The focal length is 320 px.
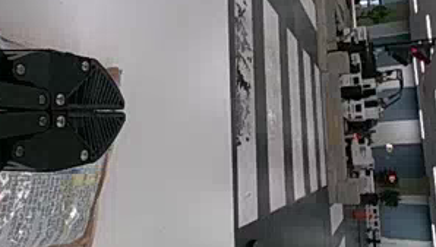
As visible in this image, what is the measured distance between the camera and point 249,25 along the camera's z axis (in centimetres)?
288.7

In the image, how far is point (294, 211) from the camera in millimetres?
3862

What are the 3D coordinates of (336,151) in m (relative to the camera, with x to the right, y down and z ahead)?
(2.480, 0.582, 6.680)

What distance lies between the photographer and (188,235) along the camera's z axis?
46.9cm

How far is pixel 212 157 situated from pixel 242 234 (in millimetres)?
2071

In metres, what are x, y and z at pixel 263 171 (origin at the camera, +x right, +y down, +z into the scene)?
(0.431, 0.449, 2.990)

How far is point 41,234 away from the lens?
8.75 inches

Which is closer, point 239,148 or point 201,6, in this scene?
point 201,6

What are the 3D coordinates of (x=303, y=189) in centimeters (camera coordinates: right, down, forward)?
(116.3, 89.2, 434.3)

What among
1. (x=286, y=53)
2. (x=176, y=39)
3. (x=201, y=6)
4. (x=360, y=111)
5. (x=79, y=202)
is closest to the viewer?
(x=79, y=202)

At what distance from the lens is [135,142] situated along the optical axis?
38.3cm

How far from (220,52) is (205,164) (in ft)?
0.720

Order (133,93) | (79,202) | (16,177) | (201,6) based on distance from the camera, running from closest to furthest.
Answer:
(16,177)
(79,202)
(133,93)
(201,6)

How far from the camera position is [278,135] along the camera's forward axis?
137.15 inches

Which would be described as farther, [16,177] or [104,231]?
[104,231]

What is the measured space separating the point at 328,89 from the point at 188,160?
668.8 centimetres

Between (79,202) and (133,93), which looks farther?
(133,93)

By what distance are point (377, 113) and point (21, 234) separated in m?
9.859

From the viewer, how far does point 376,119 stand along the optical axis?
9260 mm

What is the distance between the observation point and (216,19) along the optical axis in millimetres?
598

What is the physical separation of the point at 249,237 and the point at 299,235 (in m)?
1.645

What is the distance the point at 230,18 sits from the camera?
250.0 centimetres

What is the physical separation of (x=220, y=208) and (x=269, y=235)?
2.666 metres
